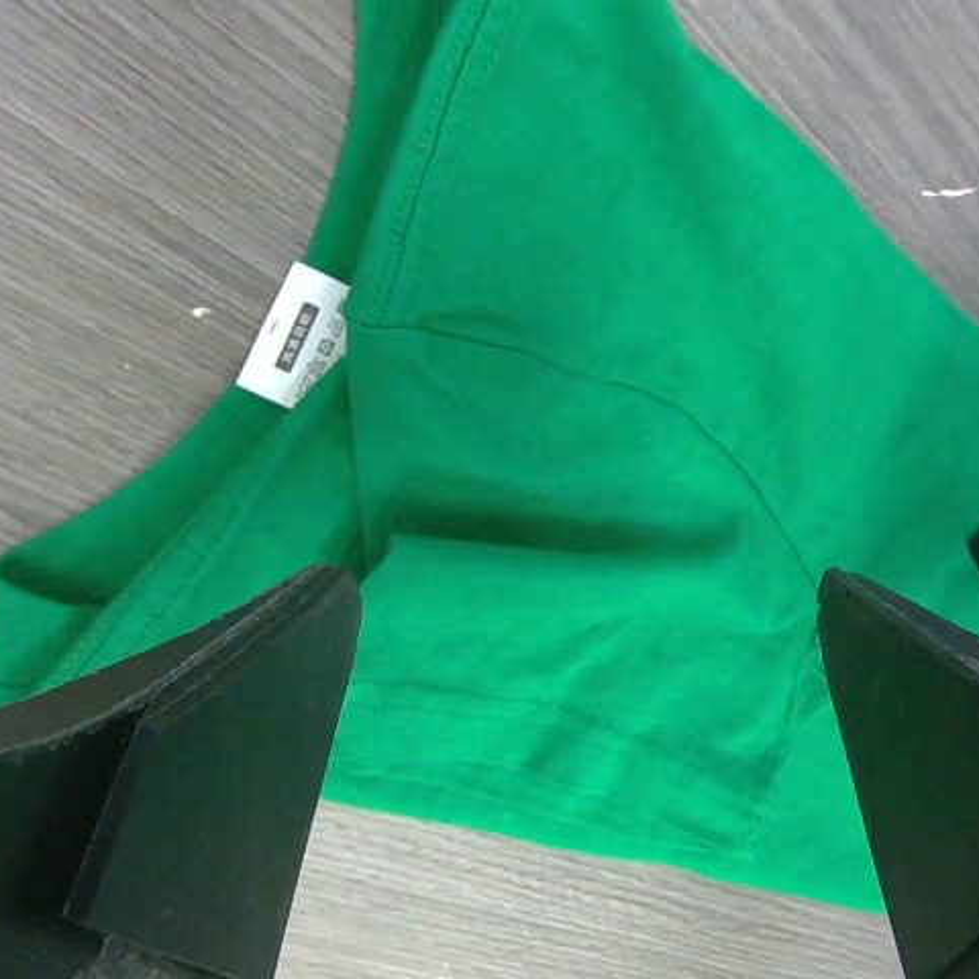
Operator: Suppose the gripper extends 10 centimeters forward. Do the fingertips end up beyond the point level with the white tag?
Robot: yes
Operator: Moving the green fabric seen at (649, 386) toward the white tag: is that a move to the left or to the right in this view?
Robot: left
